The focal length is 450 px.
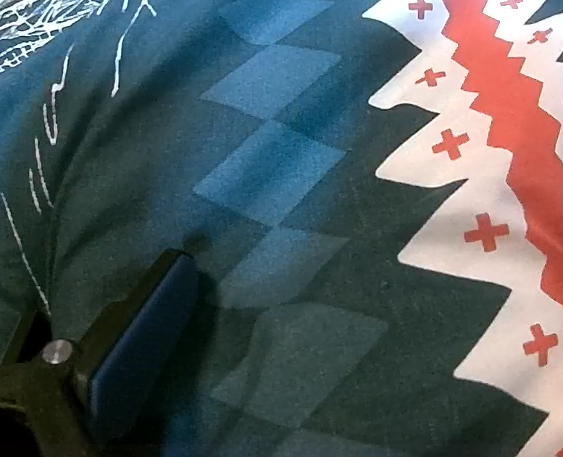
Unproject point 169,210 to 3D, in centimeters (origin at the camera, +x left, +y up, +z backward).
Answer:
(2.6, 0.3, -10.4)

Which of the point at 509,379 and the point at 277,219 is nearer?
the point at 509,379

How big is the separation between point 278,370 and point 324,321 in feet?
0.043

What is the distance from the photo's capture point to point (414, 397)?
74 millimetres

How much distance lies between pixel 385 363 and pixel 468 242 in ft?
0.099

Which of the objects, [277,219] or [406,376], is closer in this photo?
[406,376]

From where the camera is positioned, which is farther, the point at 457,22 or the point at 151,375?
the point at 457,22

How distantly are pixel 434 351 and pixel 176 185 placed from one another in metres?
0.068

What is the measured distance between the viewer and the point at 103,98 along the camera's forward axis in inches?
4.47

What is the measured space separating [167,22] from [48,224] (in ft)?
0.234

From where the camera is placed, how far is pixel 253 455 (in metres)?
0.077

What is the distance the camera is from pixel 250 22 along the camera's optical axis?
128mm

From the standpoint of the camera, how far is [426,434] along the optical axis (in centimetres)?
7.0

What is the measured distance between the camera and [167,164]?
0.353 feet

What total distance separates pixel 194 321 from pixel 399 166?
0.058m

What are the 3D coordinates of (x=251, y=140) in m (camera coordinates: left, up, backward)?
(0.008, 0.021, -0.108)

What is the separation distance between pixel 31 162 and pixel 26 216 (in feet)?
0.047

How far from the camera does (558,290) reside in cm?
8.0

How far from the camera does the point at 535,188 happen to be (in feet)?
0.291

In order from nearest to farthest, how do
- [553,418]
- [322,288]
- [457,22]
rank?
[553,418]
[322,288]
[457,22]

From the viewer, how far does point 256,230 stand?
10.1 cm

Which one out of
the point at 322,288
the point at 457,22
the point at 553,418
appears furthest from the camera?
the point at 457,22

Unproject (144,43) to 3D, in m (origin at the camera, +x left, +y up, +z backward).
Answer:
(0.044, 0.053, -0.123)
